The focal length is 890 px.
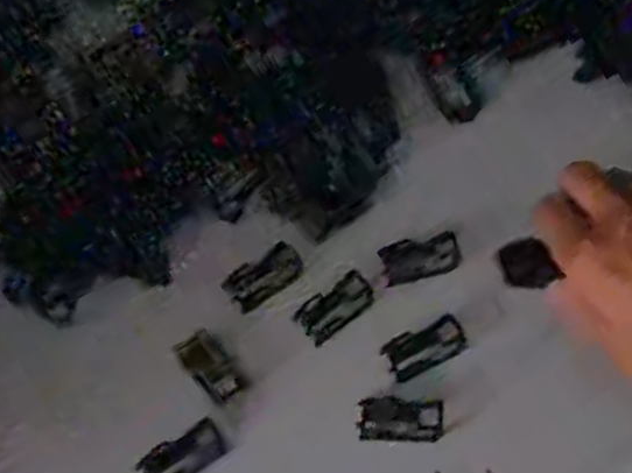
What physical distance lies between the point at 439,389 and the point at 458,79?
7.07 inches

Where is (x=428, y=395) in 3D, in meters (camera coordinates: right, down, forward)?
(0.052, 0.073, 0.403)

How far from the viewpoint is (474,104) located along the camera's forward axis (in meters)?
0.49

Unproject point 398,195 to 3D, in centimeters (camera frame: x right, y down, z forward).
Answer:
(4.6, -2.2, 49.2)

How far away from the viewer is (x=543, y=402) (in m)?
0.39

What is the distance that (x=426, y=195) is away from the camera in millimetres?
492

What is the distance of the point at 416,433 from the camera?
15.63 inches

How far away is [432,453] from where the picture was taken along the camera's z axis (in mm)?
391

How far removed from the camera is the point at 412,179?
0.49 metres

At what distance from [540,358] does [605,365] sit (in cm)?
2.9

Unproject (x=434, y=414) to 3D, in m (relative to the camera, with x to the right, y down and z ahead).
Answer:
(0.054, 0.081, 0.399)

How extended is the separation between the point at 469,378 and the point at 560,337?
1.80 inches

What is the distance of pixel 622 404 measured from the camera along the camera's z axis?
378mm

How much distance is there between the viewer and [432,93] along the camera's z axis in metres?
0.49

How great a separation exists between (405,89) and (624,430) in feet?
0.73
